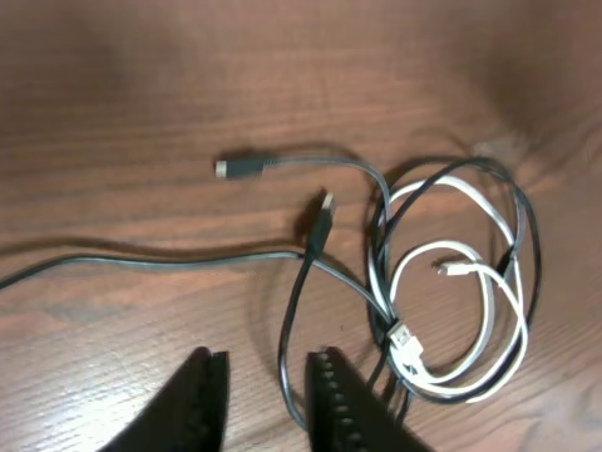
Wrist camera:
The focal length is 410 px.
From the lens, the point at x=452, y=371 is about 30.3 cm away.
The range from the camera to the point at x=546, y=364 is 35.5 cm.
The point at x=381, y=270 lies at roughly 27.0 cm from the camera.
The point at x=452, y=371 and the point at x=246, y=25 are 27.2 cm apart.
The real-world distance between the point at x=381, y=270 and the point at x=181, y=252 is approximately 13.0 cm.
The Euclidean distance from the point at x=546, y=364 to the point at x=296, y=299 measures 25.0 cm.
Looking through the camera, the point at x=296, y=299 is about 23.6 cm away.
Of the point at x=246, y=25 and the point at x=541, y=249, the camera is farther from the point at x=541, y=249.
